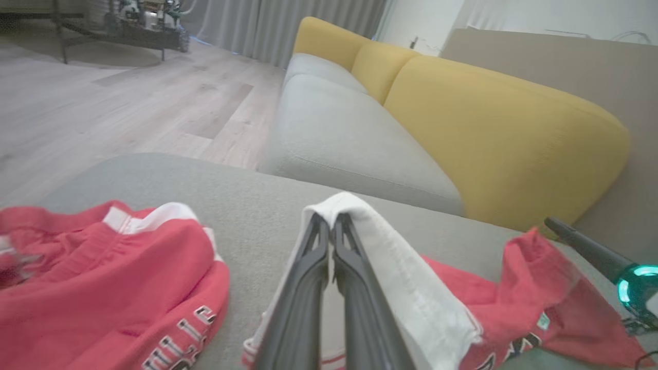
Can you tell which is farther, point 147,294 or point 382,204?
point 382,204

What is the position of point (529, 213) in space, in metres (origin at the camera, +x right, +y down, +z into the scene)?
(0.547, 0.047, 0.671)

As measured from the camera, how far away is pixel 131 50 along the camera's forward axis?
191.0cm

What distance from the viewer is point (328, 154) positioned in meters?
0.613

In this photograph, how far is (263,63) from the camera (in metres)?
3.210

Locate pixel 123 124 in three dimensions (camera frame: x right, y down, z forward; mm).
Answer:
(-883, -308, 1046)

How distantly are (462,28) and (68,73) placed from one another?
2.230m

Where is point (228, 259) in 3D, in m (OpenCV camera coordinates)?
(-0.097, 0.061, 0.242)

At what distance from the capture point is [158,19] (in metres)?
2.154

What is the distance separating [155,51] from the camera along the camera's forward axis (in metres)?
2.102

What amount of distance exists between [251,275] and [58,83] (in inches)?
65.38

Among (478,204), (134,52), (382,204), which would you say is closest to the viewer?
(382,204)

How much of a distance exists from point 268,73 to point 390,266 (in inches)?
123.71

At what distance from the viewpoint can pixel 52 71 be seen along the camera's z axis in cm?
121.9

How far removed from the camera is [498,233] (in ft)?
1.597

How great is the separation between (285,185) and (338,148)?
290 mm

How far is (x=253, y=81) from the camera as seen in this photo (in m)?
2.318

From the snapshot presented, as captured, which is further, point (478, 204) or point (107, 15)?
point (107, 15)

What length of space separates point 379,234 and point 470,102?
3.047 feet

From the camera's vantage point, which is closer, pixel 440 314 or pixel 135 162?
pixel 440 314

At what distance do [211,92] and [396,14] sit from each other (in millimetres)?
2152

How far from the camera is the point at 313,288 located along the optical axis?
0.233 feet

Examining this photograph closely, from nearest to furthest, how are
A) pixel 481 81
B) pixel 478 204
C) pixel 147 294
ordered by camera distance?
pixel 147 294 < pixel 478 204 < pixel 481 81
